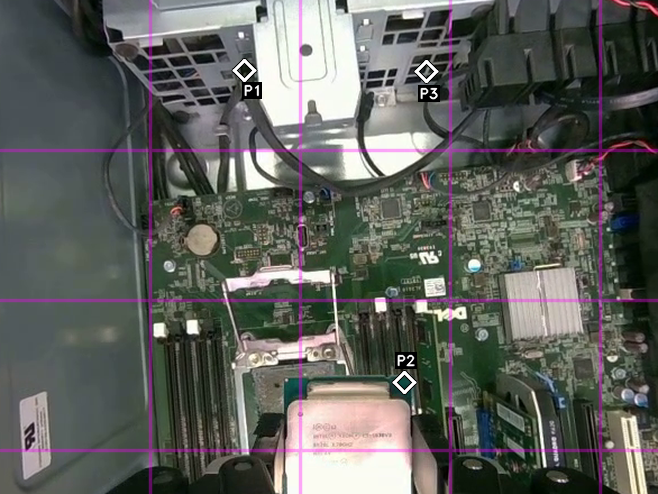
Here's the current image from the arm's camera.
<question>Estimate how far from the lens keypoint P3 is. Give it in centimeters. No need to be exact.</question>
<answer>29 cm</answer>
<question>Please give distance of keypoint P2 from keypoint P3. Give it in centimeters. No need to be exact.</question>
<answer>21 cm</answer>
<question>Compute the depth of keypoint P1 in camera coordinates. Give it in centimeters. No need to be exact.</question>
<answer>24 cm</answer>
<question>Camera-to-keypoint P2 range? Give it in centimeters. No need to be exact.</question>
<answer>16 cm</answer>
